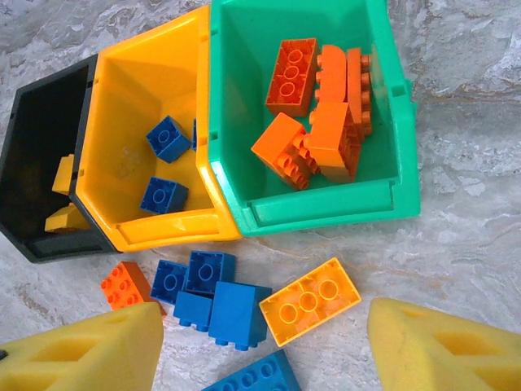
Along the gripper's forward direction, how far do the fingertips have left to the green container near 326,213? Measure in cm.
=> 11.4 centimeters
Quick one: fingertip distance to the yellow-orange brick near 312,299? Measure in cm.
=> 13.2 centimeters
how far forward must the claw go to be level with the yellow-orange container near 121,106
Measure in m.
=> 0.233 meters
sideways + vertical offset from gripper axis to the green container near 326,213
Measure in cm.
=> Right by 4.2 centimeters; down by 2.8 centimeters
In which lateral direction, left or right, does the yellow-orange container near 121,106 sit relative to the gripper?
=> Left
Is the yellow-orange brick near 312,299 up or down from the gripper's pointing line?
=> Down
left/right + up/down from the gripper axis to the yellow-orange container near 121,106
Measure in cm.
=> Left by 13.0 centimeters; up by 2.2 centimeters
